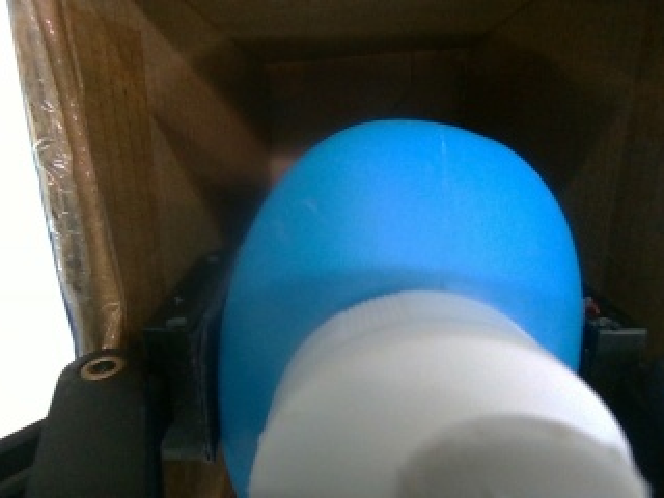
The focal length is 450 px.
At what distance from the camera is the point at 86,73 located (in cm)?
5.6

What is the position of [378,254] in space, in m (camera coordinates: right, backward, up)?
(0.007, -0.066, -0.001)

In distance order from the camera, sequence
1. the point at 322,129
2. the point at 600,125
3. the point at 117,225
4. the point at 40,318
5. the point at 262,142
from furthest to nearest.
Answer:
1. the point at 40,318
2. the point at 322,129
3. the point at 262,142
4. the point at 600,125
5. the point at 117,225

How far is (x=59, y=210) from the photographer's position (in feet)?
0.181

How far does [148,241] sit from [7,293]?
0.250 metres

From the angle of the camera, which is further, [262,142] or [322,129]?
[322,129]

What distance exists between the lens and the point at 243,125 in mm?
160

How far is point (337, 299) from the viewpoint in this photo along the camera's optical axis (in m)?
0.066

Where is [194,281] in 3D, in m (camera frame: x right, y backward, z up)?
(-0.026, -0.083, -0.006)

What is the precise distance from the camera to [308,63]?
210 mm

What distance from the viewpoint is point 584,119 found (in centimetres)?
9.1

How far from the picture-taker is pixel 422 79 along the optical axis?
0.689ft

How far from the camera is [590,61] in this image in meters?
0.089

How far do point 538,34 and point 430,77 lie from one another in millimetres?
99

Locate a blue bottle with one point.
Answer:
(399, 301)

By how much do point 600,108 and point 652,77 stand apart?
0.013m

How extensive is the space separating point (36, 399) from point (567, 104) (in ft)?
1.060

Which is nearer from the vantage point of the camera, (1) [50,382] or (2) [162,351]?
(2) [162,351]
